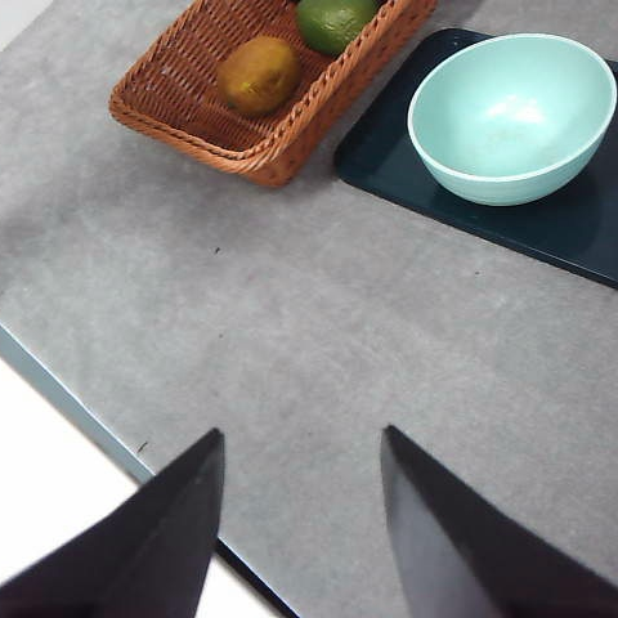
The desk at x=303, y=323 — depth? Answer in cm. That's 39.9 cm.
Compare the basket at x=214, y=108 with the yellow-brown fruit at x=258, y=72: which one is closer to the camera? The closer one is the yellow-brown fruit.
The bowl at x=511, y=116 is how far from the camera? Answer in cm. It's roughly 40.7 cm from the lens.
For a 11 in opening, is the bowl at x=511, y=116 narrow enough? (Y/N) Y.
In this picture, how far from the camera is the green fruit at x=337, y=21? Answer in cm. Estimated at 45.5 cm.
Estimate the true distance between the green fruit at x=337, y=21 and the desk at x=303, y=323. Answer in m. approx 0.243 m
